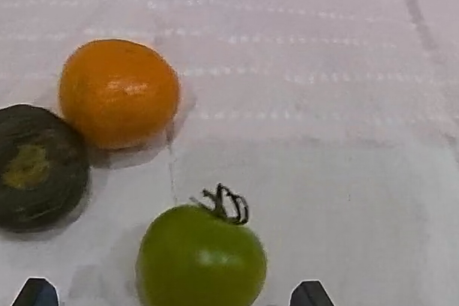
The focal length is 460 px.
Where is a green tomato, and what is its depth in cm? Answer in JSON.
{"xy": [201, 265], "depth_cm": 11.8}
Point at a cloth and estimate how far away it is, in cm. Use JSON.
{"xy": [397, 113], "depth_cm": 18.3}
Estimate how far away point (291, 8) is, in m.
0.20
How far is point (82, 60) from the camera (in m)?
0.14
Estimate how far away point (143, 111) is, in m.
0.14
